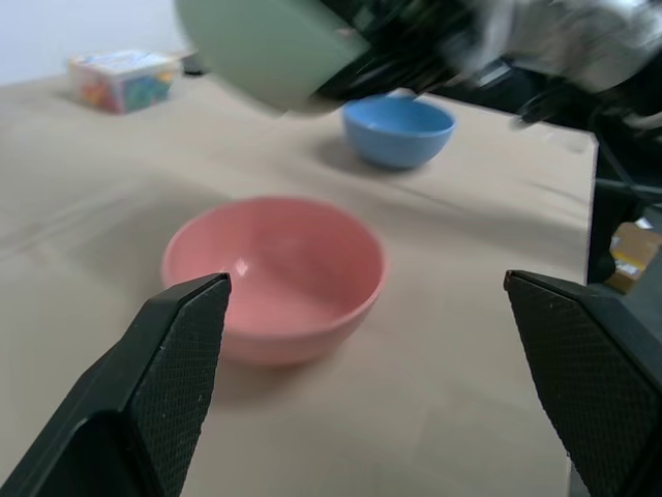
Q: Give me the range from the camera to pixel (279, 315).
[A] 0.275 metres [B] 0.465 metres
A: A
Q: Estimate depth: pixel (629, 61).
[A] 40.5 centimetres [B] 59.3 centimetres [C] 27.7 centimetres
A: C
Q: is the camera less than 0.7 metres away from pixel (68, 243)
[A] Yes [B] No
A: A
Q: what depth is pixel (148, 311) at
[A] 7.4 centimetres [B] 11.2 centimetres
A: A
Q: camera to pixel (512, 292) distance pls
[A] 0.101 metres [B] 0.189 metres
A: A
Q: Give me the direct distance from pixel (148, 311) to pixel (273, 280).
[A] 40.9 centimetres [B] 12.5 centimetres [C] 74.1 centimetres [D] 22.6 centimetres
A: D
